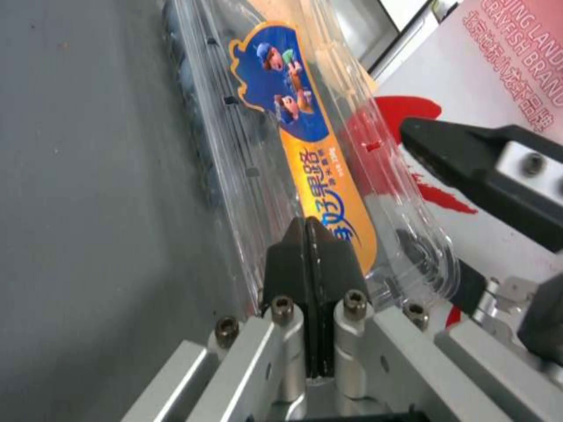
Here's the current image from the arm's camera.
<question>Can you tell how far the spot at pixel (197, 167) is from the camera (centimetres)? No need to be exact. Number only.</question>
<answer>17</answer>
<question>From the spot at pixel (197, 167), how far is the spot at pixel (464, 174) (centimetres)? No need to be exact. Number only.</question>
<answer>13</answer>
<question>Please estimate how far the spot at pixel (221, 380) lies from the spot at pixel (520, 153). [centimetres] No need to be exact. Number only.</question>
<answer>10</answer>
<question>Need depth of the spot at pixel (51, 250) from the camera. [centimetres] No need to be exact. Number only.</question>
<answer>10</answer>
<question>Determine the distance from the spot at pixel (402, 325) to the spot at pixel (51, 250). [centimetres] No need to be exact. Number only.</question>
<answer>12</answer>
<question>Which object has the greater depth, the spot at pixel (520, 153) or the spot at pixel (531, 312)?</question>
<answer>spot at pixel (531, 312)</answer>
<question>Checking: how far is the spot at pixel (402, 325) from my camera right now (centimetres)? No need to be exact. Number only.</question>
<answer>8</answer>
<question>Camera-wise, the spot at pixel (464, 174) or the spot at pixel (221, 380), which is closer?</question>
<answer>spot at pixel (221, 380)</answer>
